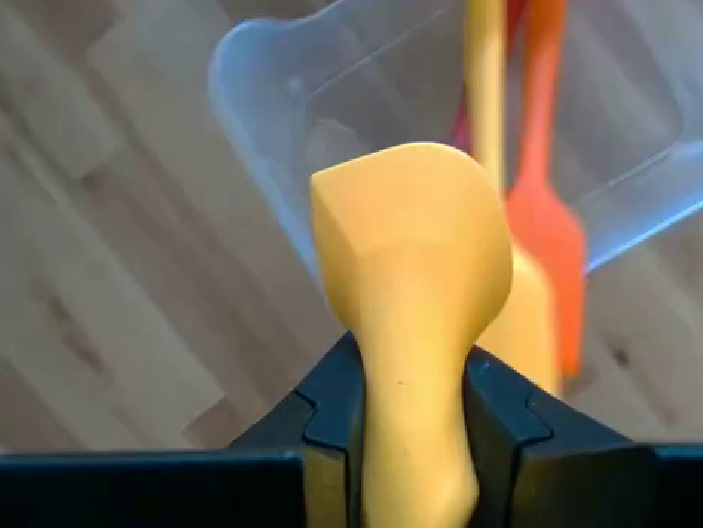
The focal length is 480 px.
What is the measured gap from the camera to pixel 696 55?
227 millimetres

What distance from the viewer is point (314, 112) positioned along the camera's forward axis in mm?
250

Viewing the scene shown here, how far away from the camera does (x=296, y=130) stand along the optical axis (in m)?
0.25

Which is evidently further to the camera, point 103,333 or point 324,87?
point 103,333

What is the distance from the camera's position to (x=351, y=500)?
6.4 centimetres

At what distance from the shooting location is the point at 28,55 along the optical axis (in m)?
0.26

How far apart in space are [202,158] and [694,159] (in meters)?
0.25

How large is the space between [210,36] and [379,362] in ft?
0.76

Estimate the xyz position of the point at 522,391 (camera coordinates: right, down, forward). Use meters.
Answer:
(0.026, 0.020, 0.073)

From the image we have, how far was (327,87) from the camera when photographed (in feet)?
0.82

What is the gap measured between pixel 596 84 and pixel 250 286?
0.667 feet

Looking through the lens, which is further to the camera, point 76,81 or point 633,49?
point 76,81

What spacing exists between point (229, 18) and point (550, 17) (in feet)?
0.53

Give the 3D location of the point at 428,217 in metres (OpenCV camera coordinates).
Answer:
(0.014, -0.008, 0.086)

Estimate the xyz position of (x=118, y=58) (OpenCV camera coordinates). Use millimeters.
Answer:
(-126, -110, 259)

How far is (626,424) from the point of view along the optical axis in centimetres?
24.5

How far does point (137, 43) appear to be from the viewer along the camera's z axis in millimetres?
258

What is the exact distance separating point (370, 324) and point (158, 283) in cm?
21.3

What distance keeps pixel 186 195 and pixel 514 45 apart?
0.19 meters

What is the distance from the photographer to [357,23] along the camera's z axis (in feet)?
0.80
